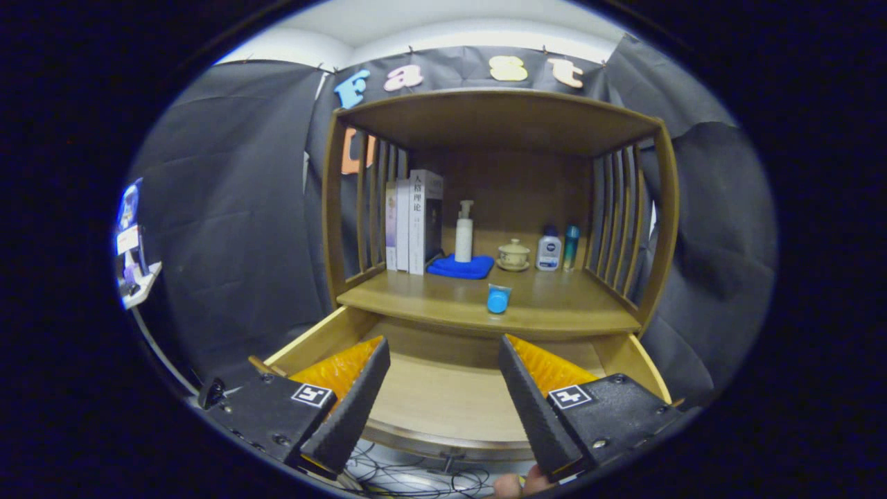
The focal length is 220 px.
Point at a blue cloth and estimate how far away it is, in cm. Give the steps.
Location: (448, 267)
Opposite edges: (430, 265), (491, 268)
Span in pixels = sqrt((491 - 430)**2 + (268 - 265)**2) = 61 px
Real span ~ 14.2 cm
Distance = focal length * real span / span in pixels = 220 * 14.2 / 61 = 51.2 cm
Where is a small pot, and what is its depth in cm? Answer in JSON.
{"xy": [513, 251], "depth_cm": 52.2}
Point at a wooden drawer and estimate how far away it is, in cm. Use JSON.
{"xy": [445, 411], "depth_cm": 23.3}
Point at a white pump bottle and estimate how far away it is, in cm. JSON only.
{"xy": [463, 224], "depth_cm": 56.8}
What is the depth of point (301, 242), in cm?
100.5
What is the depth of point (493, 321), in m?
0.29
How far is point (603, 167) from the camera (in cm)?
41.3
